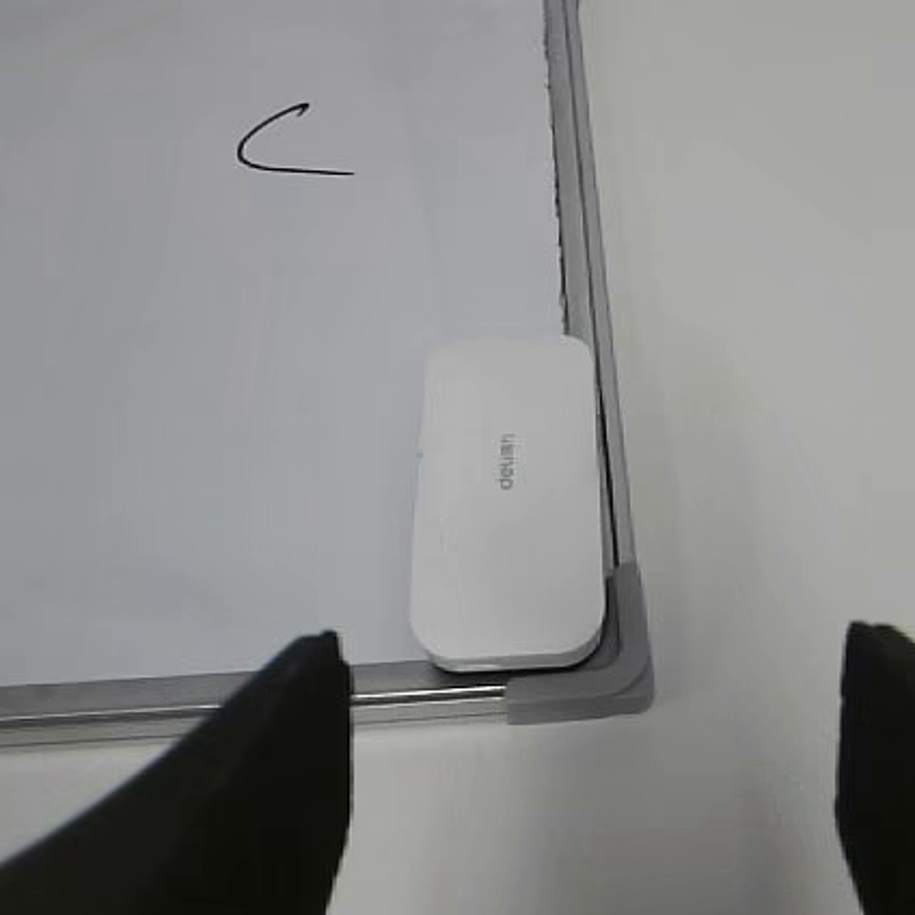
**Question:** Would the grey corner cap at <629, 659> have to move leftward in the picture to reach its centre?
[a] yes [b] no
**Answer:** [a]

**Question:** Say the grey corner cap at <629, 659> is blown rightward. Does it drift toward the middle or the edge of the image?
[a] the edge [b] the middle
**Answer:** [a]

